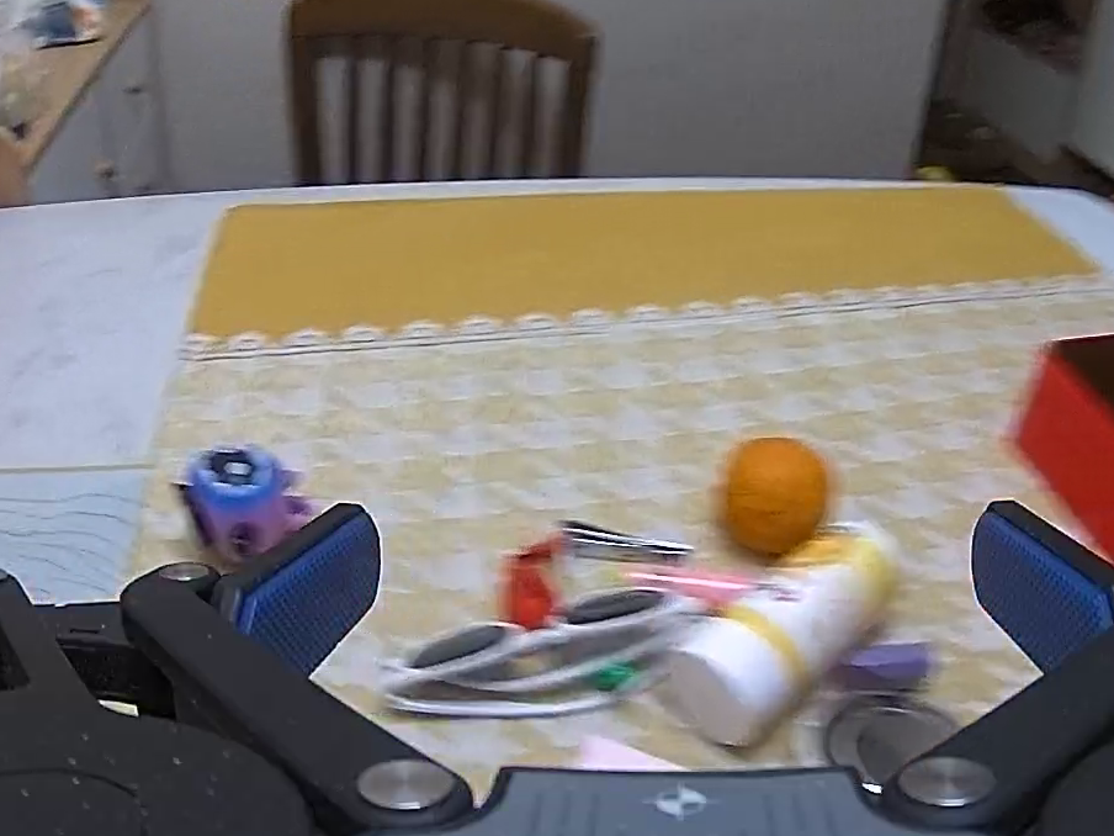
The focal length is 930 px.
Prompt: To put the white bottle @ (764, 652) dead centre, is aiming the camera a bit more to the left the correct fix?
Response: no

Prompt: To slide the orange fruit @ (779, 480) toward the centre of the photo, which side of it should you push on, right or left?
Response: right

